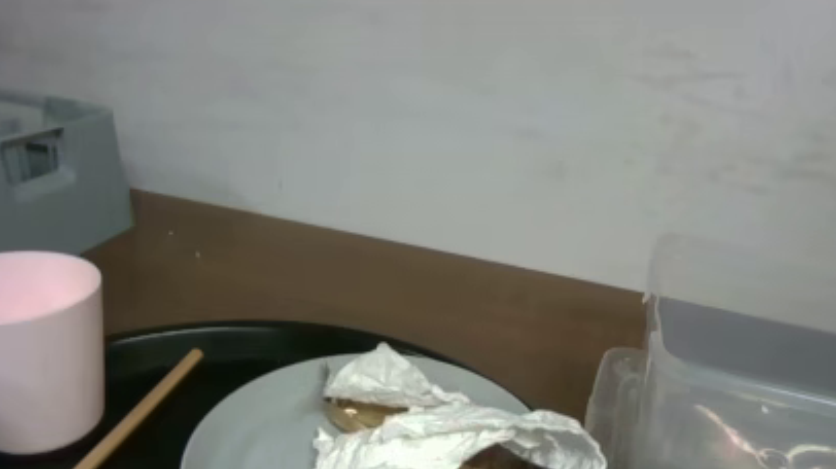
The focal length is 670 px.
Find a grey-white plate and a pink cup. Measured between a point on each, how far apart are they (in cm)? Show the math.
Grey-white plate: at (248, 459), depth ≈ 35.3 cm
Pink cup: at (9, 299), depth ≈ 33.7 cm
Difference in the image plane ≈ 14.4 cm
Depth difference = 35.3 - 33.7 = 1.6 cm
Straight-line distance = √(difference in the image plane² + depth difference²) = √(14.4² + 1.6²) = 14.5 cm
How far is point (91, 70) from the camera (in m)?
0.643
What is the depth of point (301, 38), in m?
0.585
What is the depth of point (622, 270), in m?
0.615
